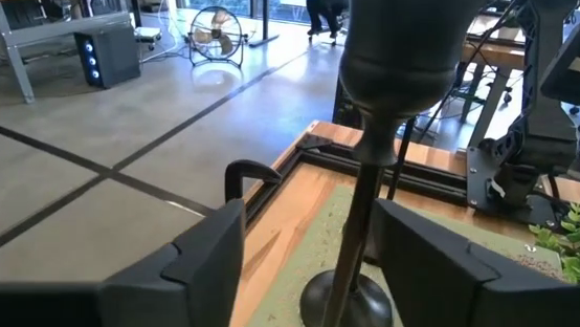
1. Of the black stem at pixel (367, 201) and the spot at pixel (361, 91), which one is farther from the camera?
black stem at pixel (367, 201)
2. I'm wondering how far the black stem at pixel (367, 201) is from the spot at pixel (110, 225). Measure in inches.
74.1
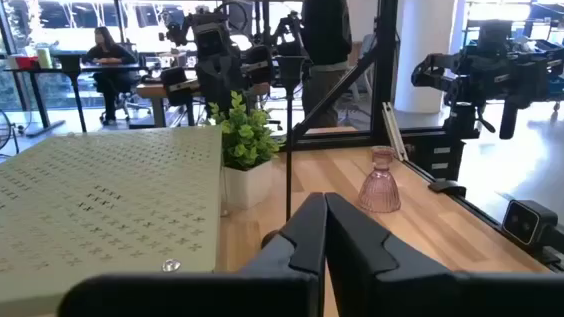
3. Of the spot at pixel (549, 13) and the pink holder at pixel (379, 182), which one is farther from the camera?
spot at pixel (549, 13)
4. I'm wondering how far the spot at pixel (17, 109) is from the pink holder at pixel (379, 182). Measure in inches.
182.7
